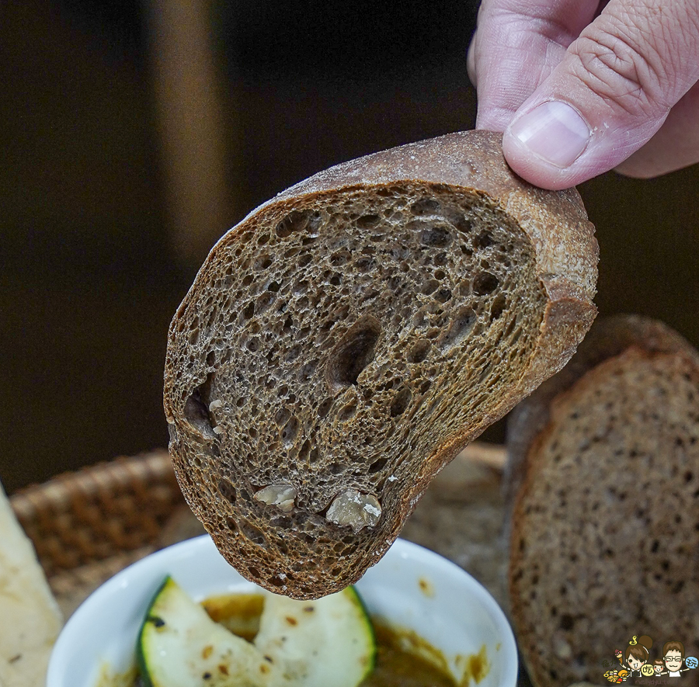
Check whether the distance from the camera to the point at (520, 236) exceeds 0.5 m.
no
Compute the norm of the vector from the dark rye bread slice at (366, 349) to the sliced zucchini at (272, 652). Answer in a sentence.
It comes to 0.075 m.
How far is the dark rye bread slice at (366, 349) from where the picture was taken? Tell me briefly.
Looks like 0.243 m.
distance from camera to the point at (366, 520)? Tell me briefly.
Estimated at 0.236 m.
